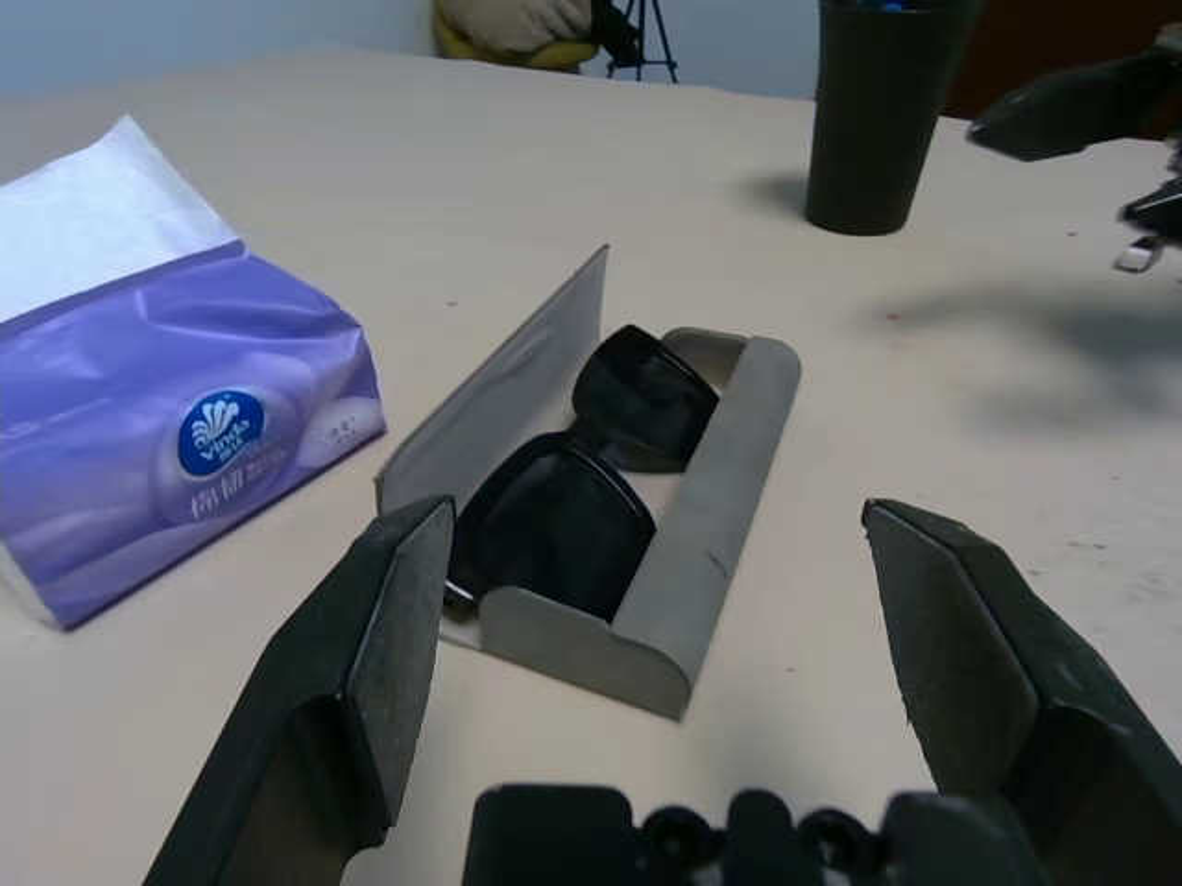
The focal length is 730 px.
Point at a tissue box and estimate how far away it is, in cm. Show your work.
Pixel: (181, 392)
Edge pixels: (79, 294), (227, 529)
Size in the image = √((227 − 79)² + (529 − 294)²) = 278 px
Actual size ≈ 7.9 cm
Depth = focal length × actual size / size in the image = 730 × 7.9 / 278 = 20.7 cm
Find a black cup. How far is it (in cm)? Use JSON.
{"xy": [889, 54], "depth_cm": 34.7}
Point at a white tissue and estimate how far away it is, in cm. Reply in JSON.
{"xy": [104, 213], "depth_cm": 21.9}
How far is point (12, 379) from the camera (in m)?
0.18
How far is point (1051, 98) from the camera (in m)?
0.24
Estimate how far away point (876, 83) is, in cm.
35.8
